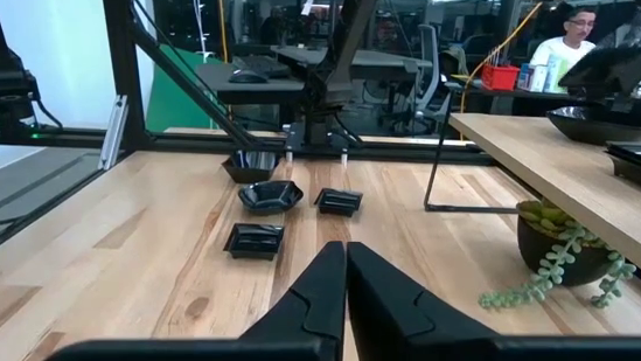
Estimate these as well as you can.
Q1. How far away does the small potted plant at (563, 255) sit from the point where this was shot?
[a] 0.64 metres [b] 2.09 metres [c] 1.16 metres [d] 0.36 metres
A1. [d] 0.36 metres

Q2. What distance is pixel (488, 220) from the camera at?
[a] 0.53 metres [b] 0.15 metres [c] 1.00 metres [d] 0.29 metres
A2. [a] 0.53 metres

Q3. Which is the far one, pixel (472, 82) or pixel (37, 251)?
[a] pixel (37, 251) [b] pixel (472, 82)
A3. [b] pixel (472, 82)

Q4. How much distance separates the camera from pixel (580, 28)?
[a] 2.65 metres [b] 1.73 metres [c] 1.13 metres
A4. [a] 2.65 metres

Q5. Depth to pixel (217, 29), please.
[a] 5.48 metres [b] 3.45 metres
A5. [b] 3.45 metres

